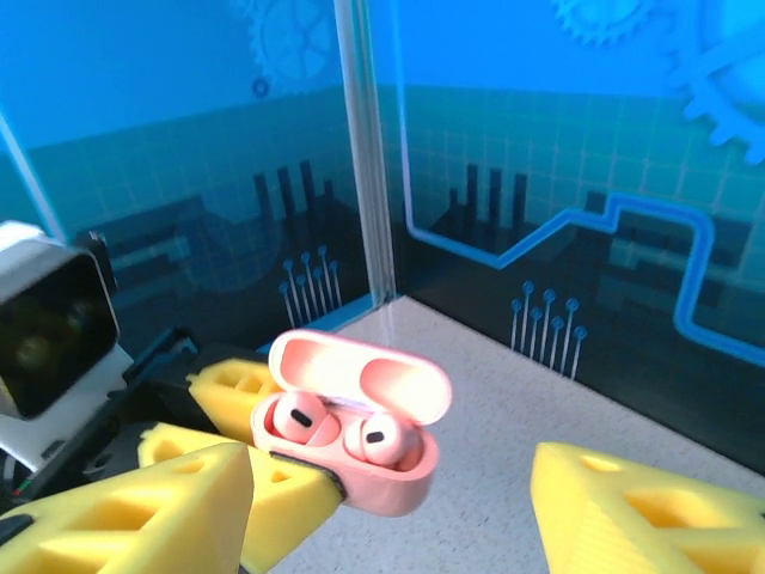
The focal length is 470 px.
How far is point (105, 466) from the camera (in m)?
0.146
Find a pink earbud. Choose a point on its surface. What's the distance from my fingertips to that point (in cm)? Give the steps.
Where the fingertips would meet: pixel (391, 465), depth ≈ 9.3 cm
Pink earbud: pixel (304, 421), depth ≈ 14.0 cm
Ahead = object depth - fingertip depth = 14.0 - 9.3 = 4.7 cm
Right of the fingertips ≈ -2.5 cm
Down from the fingertips ≈ 0.4 cm
Total distance = √(ahead² + right² + down²) = √(4.7² + (-2.5)² + 0.4²) = 5.3 cm
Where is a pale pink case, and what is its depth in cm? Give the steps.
Pixel: (367, 377)
Edge pixels: (335, 473), (370, 346)
Size in pixels = √((370 - 335)² + (473 - 346)²) = 132 px
True size ≈ 3.9 cm
Depth = focal length × true size / size in pixels = 470 × 3.9 / 132 = 13.9 cm
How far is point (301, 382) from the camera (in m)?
0.156
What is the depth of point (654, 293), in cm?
56.3
